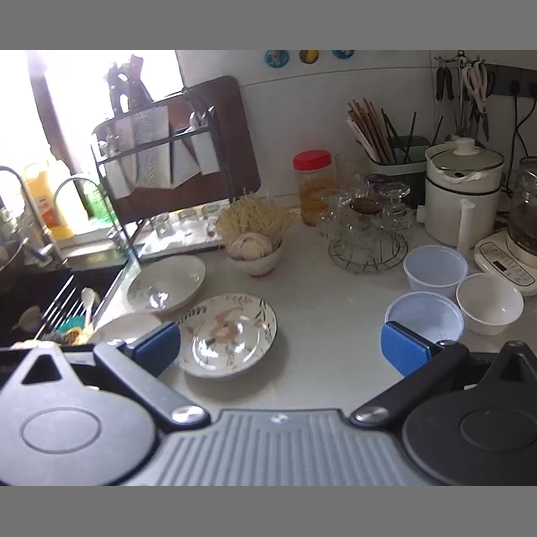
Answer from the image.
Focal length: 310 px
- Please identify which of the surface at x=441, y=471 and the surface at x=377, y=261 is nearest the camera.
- the surface at x=441, y=471
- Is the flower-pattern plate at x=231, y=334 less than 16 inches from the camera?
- no
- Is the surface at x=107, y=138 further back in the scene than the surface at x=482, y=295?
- yes
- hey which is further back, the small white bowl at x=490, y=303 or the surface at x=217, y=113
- the surface at x=217, y=113
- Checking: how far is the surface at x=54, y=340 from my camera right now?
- 25.4 inches
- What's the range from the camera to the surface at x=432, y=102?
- 24.6 inches
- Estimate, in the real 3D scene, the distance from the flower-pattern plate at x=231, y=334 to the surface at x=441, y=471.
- 19.2 inches
